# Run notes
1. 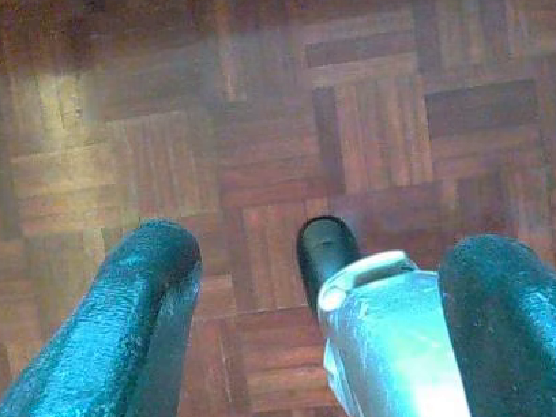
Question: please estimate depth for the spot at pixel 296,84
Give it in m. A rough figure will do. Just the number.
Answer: 0.66

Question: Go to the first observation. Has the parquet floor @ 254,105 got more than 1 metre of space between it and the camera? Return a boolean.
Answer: false

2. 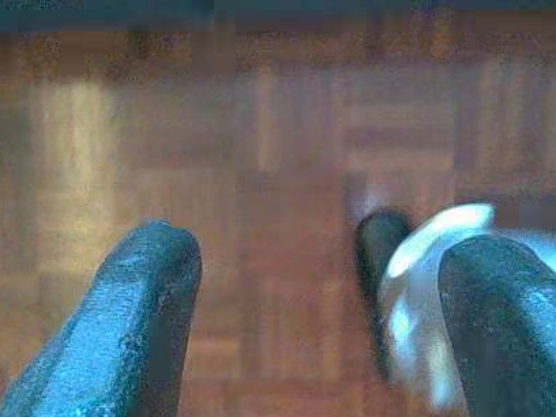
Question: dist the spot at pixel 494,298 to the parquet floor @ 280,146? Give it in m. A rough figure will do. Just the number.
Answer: 0.57

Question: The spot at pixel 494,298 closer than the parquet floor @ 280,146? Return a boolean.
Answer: true

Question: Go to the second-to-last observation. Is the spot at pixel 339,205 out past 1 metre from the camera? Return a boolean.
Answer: false

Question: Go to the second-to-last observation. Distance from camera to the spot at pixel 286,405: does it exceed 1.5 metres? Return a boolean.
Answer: false

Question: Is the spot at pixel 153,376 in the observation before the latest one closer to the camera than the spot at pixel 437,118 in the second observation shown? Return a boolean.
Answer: true

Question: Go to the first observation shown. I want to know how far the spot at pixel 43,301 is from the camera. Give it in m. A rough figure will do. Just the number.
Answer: 0.70

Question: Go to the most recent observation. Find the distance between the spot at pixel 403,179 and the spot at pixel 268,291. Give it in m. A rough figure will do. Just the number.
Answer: 0.21

